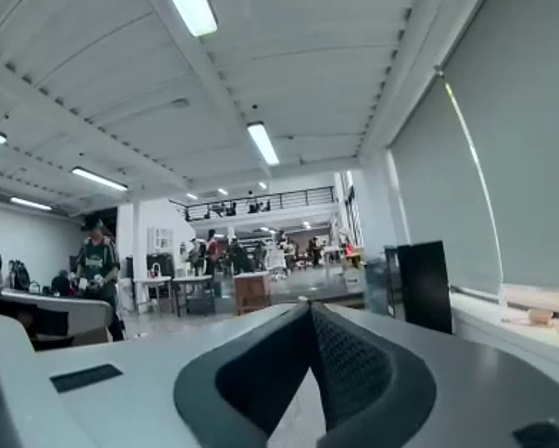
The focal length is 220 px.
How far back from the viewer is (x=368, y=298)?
2.955 meters

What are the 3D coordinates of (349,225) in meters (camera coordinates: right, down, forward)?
(1.490, 0.047, 4.455)

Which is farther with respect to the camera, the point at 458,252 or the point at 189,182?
the point at 189,182

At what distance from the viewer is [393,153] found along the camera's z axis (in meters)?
2.836

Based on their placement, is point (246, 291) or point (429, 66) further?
point (246, 291)

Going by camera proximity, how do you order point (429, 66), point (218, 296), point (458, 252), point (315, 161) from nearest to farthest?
point (429, 66), point (458, 252), point (315, 161), point (218, 296)

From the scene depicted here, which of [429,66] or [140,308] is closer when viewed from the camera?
[429,66]

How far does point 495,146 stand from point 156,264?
18.650 ft

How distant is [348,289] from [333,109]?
306.8cm

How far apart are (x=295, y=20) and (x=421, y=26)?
1023 millimetres

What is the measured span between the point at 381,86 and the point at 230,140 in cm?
221.2

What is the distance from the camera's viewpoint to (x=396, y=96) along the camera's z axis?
6.429 feet

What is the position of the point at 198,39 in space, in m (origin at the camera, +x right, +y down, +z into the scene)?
(-0.719, -1.445, 1.362)

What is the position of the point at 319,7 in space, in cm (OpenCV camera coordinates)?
(23.6, -161.6, 114.3)

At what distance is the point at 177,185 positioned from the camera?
411.7 centimetres

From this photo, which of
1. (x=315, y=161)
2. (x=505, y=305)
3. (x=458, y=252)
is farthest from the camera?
(x=315, y=161)

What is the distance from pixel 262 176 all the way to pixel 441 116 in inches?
121.84

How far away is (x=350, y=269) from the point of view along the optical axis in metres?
3.848

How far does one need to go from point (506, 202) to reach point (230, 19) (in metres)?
2.437

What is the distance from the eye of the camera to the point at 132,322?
3483 millimetres

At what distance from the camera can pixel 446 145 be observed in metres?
1.556

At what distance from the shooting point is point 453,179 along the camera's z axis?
156.5 centimetres

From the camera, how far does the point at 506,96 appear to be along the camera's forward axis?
753mm
